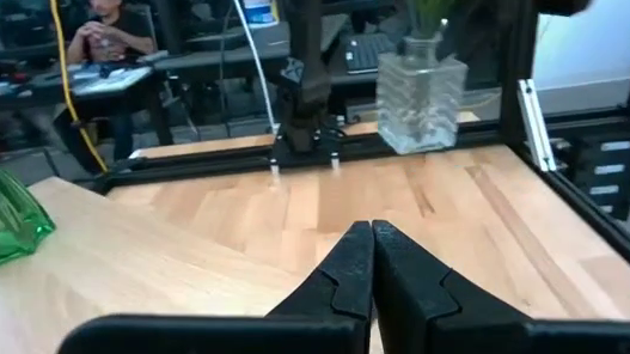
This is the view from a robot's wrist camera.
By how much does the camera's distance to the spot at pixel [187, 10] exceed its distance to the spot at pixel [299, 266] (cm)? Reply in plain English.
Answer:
It's 58.0cm deeper.
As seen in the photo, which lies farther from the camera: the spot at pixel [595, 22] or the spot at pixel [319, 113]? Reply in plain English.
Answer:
The spot at pixel [595, 22] lies farther out.
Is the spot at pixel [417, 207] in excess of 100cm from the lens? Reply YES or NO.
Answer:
NO
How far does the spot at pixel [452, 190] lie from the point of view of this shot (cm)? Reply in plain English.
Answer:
56.2cm or so.
